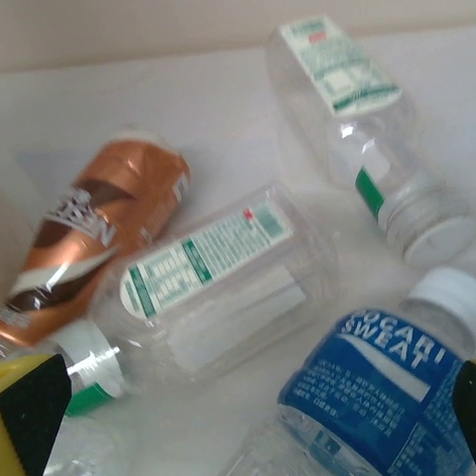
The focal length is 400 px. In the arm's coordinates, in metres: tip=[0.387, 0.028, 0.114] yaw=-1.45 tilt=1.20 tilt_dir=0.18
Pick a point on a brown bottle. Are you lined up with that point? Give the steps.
Brown bottle: at (121, 201)
Going straight down, the gripper lands at: (282, 436)
Gap right in the image ≈ -0.082 m
Gap up in the image ≈ 0.118 m
Image right, in the arm's axes = (cos(yaw), sin(yaw)) = (cos(-1.45), sin(-1.45)) = (0.121, -0.993)
Image up, in the arm's axes = (-sin(yaw), cos(yaw)) = (0.993, 0.121)
Move = gap right × image right + gap up × image up = -0.082 × (0.121, -0.993) + 0.118 × (0.993, 0.121) = (0.107, 0.096) m
New position = tip + move = (0.387, 0.028) + (0.107, 0.096) = (0.494, 0.124) m
Length of the move = √(0.107² + 0.096²) = 0.144 m
Lined up (within 0.02 m)? 0.144 ≥ 0.02, so no
